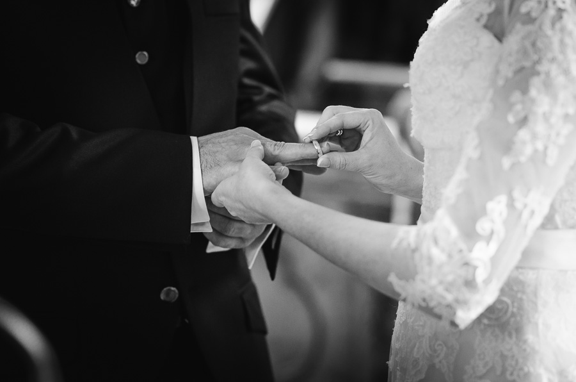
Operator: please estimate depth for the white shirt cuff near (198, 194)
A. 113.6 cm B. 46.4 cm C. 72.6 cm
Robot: A.
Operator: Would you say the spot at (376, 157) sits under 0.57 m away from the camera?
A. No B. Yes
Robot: A.
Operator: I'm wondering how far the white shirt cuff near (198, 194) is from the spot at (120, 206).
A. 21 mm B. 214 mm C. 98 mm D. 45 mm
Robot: C.
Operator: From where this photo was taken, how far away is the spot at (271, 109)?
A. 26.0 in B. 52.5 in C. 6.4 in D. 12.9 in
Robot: B.
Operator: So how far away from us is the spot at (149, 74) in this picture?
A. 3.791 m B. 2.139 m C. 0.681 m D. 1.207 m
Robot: D.
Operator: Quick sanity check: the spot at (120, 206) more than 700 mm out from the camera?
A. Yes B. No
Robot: A.
